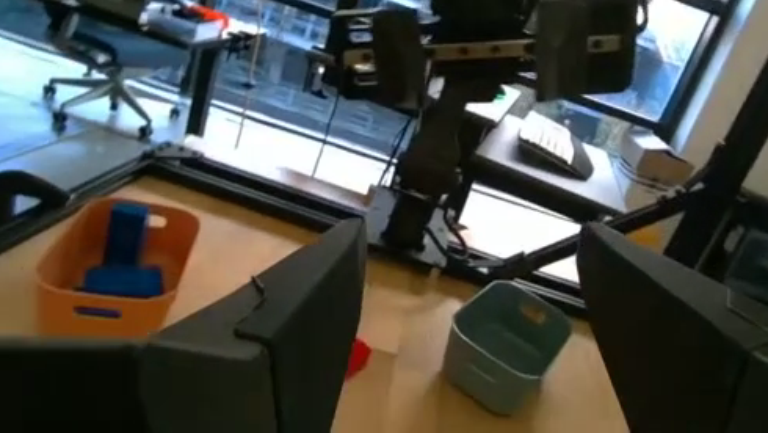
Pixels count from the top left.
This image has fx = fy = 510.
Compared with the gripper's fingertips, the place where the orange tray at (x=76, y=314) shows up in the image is lower.
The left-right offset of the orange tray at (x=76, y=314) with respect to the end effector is 28.3 centimeters left.
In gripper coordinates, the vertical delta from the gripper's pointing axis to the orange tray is 19.3 centimeters down.
